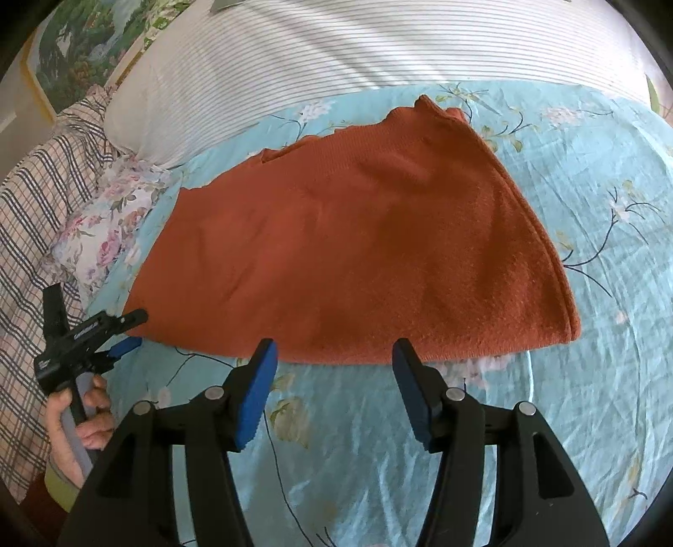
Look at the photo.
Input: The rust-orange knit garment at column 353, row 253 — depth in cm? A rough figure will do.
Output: ~21 cm
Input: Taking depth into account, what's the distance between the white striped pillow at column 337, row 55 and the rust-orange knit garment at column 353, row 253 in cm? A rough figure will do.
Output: ~38 cm
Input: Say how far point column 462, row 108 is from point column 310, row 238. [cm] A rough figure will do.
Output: ~26 cm
